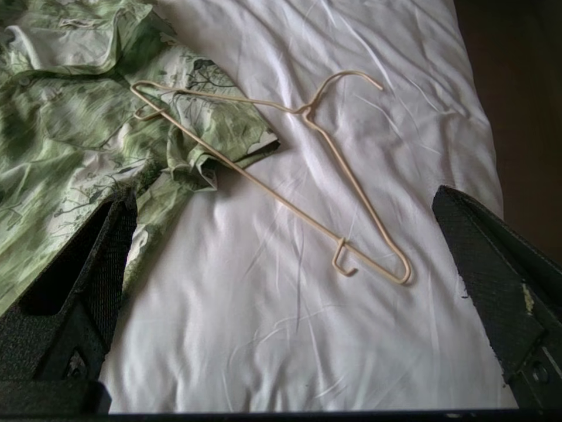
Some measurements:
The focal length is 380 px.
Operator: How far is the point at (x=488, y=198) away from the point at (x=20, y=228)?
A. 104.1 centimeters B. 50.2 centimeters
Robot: B
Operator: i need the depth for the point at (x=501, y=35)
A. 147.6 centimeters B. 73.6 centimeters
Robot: A
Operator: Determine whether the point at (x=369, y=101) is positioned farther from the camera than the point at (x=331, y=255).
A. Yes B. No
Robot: A
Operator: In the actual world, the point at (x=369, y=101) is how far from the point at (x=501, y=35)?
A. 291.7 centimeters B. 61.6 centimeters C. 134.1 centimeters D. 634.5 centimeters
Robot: C
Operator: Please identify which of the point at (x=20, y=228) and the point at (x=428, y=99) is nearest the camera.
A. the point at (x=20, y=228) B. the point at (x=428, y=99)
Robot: A
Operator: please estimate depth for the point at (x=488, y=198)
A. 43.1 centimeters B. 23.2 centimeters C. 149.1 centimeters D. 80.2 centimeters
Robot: A
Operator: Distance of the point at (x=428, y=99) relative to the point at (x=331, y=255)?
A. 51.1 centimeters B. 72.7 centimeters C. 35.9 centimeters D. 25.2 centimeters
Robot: D
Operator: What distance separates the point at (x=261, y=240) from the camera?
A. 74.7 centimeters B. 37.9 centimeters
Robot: B
